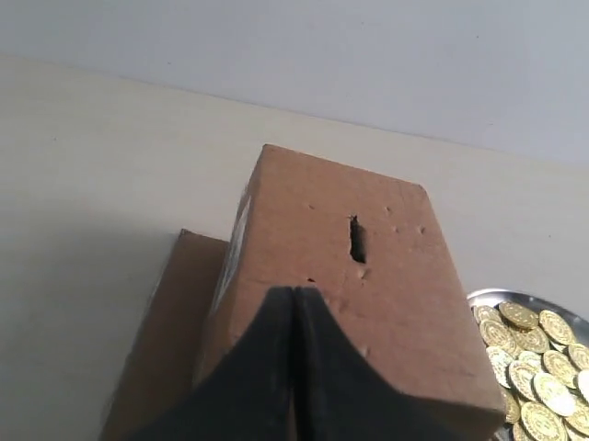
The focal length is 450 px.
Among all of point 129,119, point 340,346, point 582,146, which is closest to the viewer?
point 340,346

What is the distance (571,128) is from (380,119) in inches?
12.68

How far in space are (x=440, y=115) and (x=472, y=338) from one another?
1.707 feet

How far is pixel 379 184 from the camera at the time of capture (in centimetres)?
34.3

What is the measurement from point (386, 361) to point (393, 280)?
0.187 ft

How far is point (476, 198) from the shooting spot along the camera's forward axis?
0.600 metres

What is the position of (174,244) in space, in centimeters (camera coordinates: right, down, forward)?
(-10.0, 3.8, 38.5)

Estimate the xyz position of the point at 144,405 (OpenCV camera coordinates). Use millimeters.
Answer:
(-87, 121, 269)

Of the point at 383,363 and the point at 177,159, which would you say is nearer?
the point at 383,363

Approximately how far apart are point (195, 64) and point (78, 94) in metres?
0.150

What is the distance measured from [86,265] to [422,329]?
250mm

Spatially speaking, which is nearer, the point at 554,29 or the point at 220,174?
the point at 220,174

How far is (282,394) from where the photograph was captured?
0.070 metres

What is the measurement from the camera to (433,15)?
1.983 ft

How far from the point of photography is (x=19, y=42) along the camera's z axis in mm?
562

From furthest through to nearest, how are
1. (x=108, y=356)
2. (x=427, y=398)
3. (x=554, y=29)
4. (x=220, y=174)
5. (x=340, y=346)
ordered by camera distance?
(x=554, y=29)
(x=220, y=174)
(x=108, y=356)
(x=427, y=398)
(x=340, y=346)

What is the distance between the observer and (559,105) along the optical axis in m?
0.713

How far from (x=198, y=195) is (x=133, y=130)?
13.0cm

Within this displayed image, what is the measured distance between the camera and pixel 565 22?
63.1cm

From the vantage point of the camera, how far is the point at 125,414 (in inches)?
10.35

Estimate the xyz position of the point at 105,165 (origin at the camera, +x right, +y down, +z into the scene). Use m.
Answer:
(-0.183, -0.034, 0.446)

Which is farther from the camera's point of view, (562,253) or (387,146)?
(387,146)

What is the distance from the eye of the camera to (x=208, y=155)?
0.510 meters
